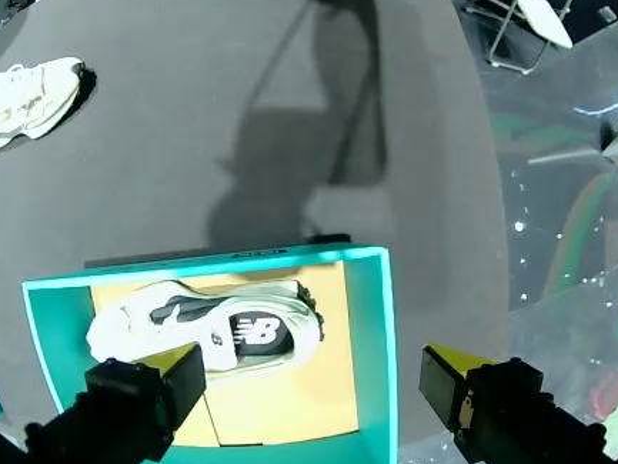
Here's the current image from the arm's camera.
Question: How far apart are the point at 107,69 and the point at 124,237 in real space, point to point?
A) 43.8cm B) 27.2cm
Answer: B)

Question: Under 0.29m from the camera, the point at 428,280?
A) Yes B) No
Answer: B)

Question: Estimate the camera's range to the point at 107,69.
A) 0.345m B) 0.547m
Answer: A)

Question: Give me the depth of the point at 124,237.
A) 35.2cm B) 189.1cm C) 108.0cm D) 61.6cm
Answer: A)

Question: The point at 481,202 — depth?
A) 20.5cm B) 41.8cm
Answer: B)

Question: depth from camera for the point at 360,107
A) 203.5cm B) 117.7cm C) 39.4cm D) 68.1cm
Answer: C)

